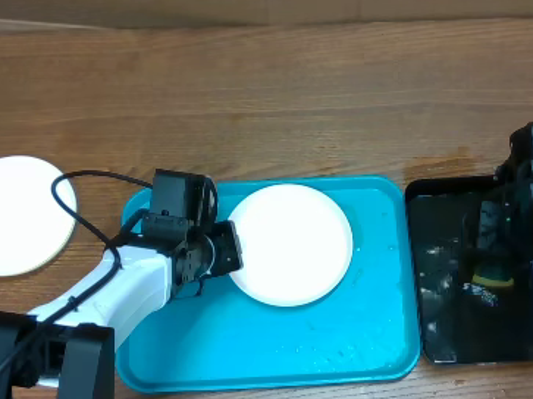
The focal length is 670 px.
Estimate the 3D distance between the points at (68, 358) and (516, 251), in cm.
58.2
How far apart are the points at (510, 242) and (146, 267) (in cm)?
45.7
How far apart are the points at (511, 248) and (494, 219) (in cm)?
4.4
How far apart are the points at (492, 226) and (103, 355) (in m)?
0.554
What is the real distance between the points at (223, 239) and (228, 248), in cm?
1.2
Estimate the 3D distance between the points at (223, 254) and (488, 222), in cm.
33.7
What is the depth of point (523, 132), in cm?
77.7
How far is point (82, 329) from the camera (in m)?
0.478
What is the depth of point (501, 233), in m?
0.838
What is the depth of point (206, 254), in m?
0.805
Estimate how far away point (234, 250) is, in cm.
83.8
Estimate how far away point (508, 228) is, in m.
0.814
